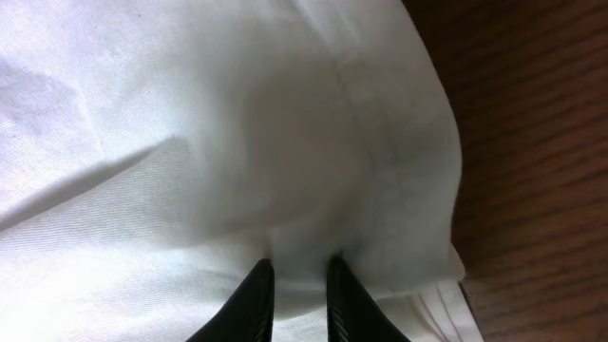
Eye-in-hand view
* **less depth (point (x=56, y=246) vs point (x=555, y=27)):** point (x=555, y=27)
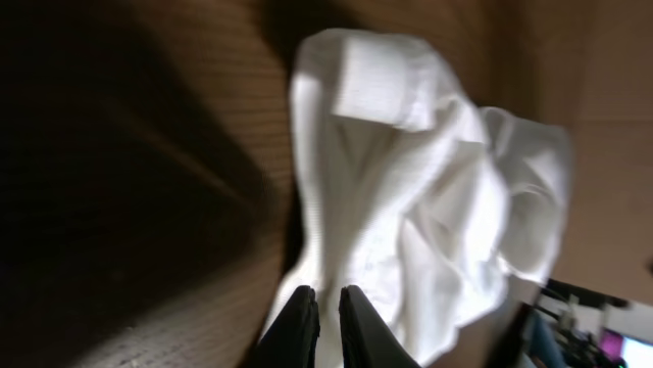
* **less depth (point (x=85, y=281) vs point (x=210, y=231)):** point (x=85, y=281)
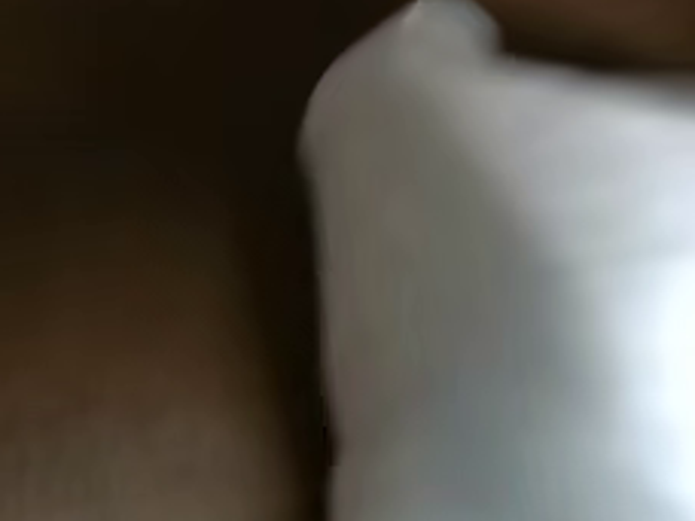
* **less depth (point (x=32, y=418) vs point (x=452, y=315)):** point (x=452, y=315)
